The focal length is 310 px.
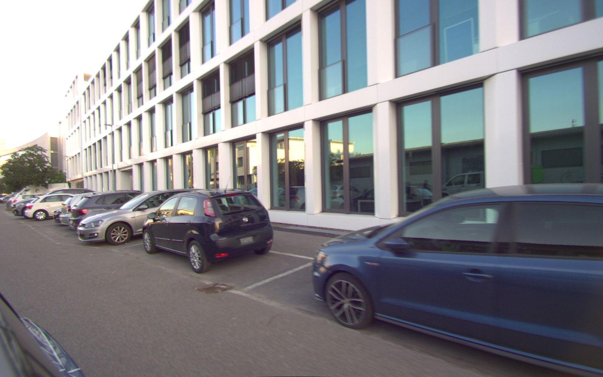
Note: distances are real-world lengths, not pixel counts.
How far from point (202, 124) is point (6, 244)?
29.3 feet

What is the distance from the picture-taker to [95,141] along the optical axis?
3414cm

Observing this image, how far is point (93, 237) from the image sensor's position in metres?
8.68

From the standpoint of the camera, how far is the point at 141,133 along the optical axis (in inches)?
949

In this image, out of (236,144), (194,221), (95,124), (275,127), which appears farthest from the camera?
(95,124)

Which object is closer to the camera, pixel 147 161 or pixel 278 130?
pixel 278 130

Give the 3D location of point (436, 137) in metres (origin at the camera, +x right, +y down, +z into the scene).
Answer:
(3.27, -1.13, 7.32)

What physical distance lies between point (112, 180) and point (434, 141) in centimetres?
3057

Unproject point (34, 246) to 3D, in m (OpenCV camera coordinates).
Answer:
(-7.62, 1.68, 9.11)

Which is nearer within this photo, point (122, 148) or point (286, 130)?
point (286, 130)

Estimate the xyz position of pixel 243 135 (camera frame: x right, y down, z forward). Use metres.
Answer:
(-2.14, -2.02, 12.61)

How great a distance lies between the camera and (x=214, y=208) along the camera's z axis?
233 inches

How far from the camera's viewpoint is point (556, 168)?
227 inches

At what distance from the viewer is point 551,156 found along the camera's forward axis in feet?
19.0

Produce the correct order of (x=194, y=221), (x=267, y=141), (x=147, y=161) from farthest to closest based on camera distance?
(x=147, y=161), (x=267, y=141), (x=194, y=221)

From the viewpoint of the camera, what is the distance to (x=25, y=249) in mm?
8682

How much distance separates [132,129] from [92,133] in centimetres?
1615

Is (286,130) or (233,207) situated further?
(286,130)

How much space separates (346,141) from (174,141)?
12080 mm

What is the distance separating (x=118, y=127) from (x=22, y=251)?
21.3 meters

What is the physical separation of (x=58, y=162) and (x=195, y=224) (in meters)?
85.6

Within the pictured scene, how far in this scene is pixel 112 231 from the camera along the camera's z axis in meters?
8.88

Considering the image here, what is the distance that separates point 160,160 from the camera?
65.3 ft
